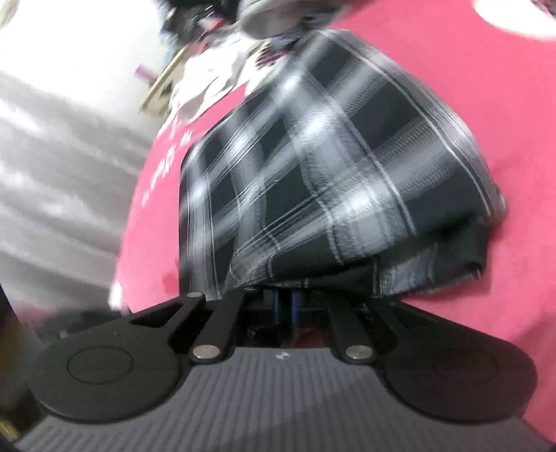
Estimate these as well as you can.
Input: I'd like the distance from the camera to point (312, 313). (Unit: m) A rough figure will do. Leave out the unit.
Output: 0.09
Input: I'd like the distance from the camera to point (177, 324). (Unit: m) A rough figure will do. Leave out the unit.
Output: 0.07
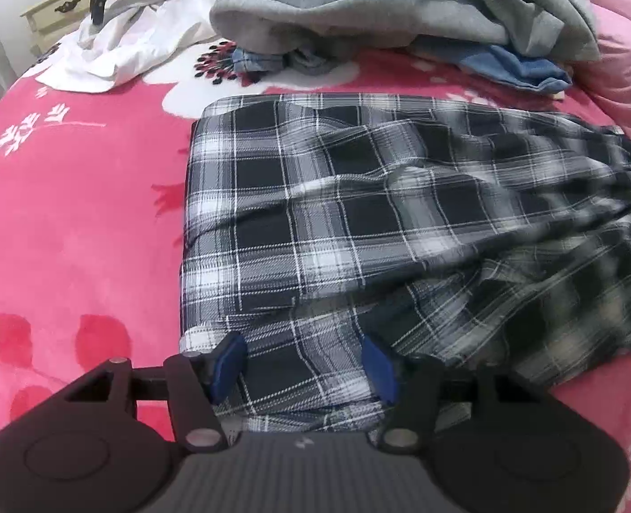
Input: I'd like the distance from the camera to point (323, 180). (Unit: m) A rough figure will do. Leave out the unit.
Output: 0.22
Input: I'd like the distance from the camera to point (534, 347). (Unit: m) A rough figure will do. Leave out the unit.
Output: 0.16
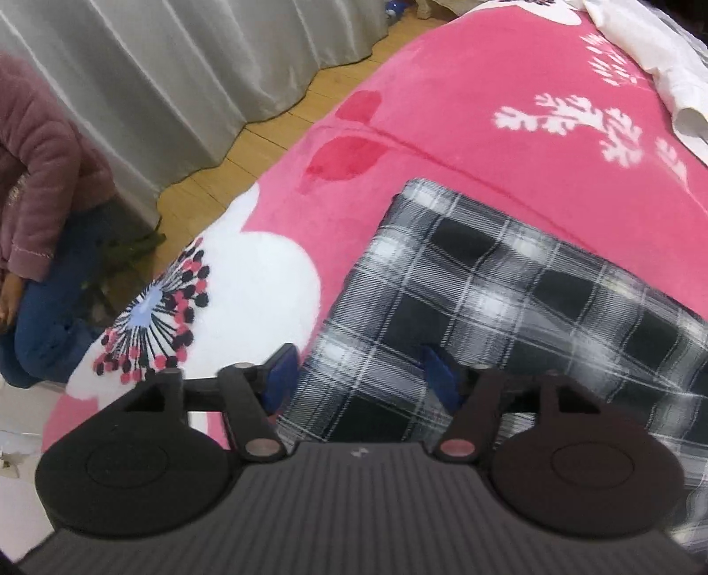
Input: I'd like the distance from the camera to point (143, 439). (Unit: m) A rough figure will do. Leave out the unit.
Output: 0.06
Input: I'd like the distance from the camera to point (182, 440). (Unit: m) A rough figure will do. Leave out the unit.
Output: 0.06
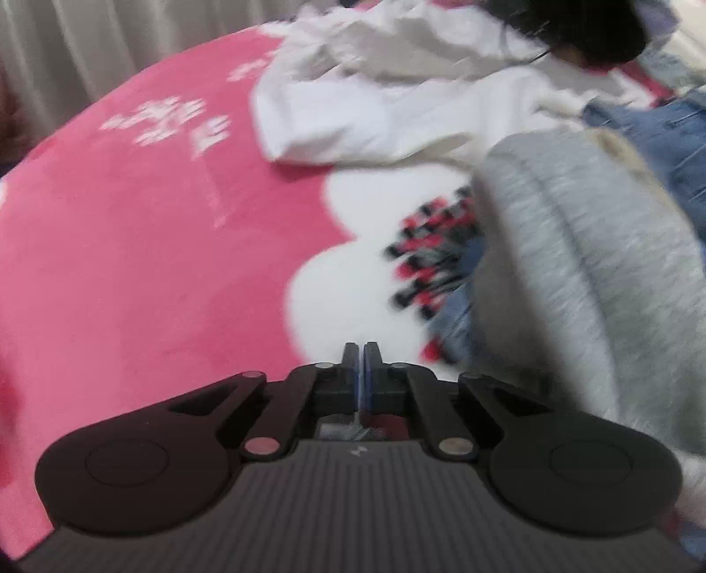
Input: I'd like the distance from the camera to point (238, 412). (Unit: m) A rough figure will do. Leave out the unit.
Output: 0.07
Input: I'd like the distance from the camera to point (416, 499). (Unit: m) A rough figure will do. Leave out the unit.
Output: 0.05
